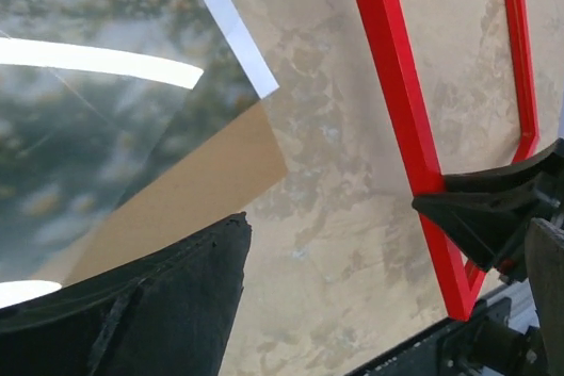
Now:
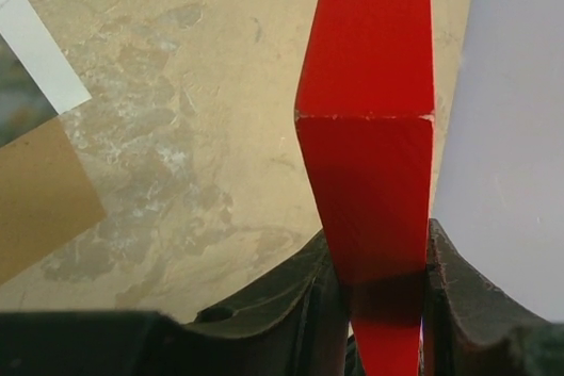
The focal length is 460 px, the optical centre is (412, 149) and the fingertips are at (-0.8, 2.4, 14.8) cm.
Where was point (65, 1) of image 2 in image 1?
[262, 22]
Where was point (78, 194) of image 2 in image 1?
[272, 156]
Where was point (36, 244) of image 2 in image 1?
[249, 190]
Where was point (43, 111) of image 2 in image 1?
[252, 97]
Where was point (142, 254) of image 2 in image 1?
[311, 204]
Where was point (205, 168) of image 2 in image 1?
[351, 142]
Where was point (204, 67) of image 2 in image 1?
[348, 62]
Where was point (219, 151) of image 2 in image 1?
[359, 129]
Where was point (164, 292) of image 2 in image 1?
[325, 236]
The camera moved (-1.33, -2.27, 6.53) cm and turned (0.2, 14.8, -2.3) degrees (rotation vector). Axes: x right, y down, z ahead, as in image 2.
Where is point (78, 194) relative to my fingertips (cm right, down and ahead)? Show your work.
In image 1: (272, 156)
Lens distortion: too large to triangulate
Depth by eye ≈ 23.5 cm
Right of the camera ≈ -17.3 cm
Down from the camera ≈ 2.4 cm
From the fingertips = (right, down, depth) − fingertips = (-17.3, 2.4, 23.5) − (-0.8, 2.4, 14.8) = (-16.5, 0.0, 8.7) cm
Between the fingers? no
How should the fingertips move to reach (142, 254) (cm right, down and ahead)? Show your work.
In image 1: (311, 204)
Lens distortion: small
Corrected for the turn = (311, 204) rotated by (-0.2, -14.8, 2.3) degrees = (173, 204)
Shift in y = 204 − 254 = -50 px
Pixels from centre = 204 − 149 = 55 px
Depth = (focal length × move down − pixels from centre × move ahead) ÷ shift = (460 × (-2.27) − 55 × 6.53) ÷ (-50) = (-1044.2 − 359.15) ÷ (-50) = -1403.35 ÷ (-50) = 28.1 cm
Right of the camera ≈ -16.7 cm
Down from the camera ≈ 6.5 cm
From the fingertips = (right, down, depth) − fingertips = (-16.7, 6.5, 28.1) − (-0.8, 2.4, 14.8) = (-15.9, 4.1, 13.3) cm
Between the fingers? no
